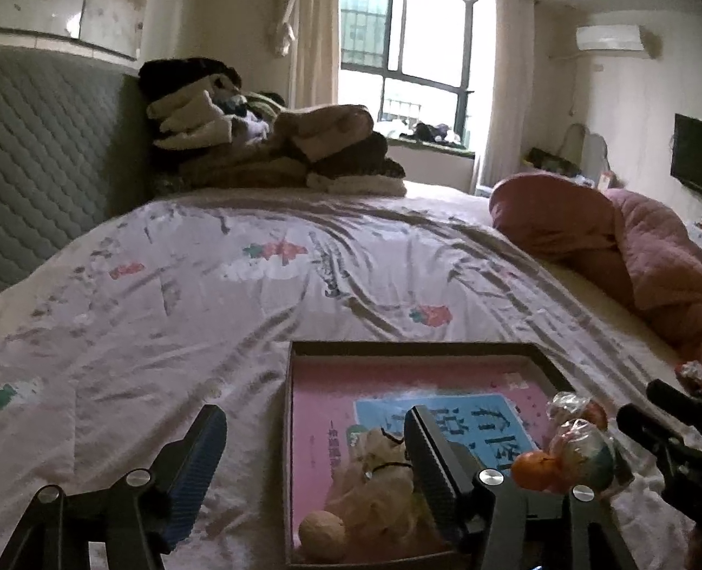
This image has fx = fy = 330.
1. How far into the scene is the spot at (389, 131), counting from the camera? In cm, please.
The camera is 287.0 cm from the spot at (389, 131).
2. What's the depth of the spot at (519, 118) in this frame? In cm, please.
Roughly 250.6 cm from the viewpoint.
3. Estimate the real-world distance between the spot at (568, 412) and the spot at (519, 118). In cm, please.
I get 311.6 cm.
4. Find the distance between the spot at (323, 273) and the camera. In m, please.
About 0.529 m from the camera.
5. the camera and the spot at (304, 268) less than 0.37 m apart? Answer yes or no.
no
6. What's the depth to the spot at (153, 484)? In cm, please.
About 6.0 cm from the camera.
